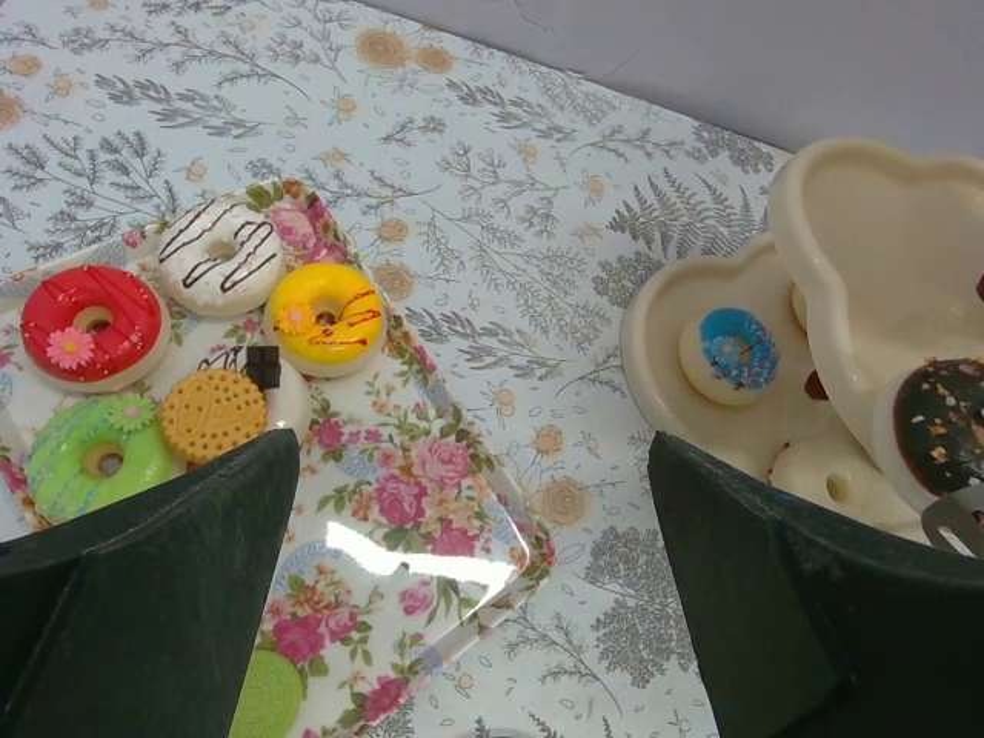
If the white donut located at [220, 254] gets towed away from the middle of the image, which side goes first, left or right?

Left.

A graduated filter darkens the photo progressively toward its bottom edge. Which of the white donut located at [220, 254] or the lime-green donut located at [73, 483] gets darkened more?

The lime-green donut.

Which thirds line could the blue-iced donut located at [729, 352] reach without crossing the centre of the frame: right or left?

Right.

Tap the lime-green donut located at [73, 483] on its side nearest the blue-iced donut located at [729, 352]. Does it scoot right or left as the camera sees it?

Left.

